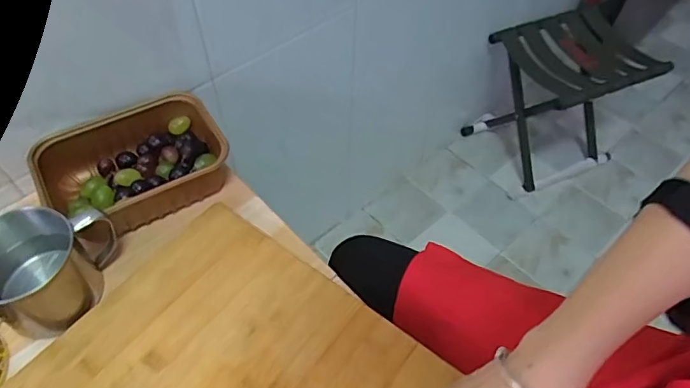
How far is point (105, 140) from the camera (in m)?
0.510
